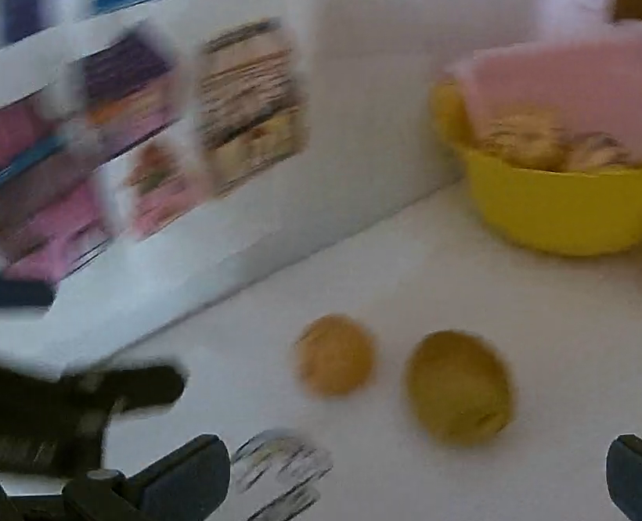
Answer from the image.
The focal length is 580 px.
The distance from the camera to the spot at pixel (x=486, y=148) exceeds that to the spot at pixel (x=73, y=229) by 55 millimetres.
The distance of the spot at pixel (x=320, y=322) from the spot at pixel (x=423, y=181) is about 195 millimetres.
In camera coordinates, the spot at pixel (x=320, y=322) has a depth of 355 millimetres.
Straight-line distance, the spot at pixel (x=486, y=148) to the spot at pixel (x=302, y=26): 146 millimetres.
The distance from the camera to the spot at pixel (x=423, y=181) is 495 millimetres.
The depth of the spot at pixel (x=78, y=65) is 278 millimetres.
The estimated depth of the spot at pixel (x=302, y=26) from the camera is 359 millimetres.
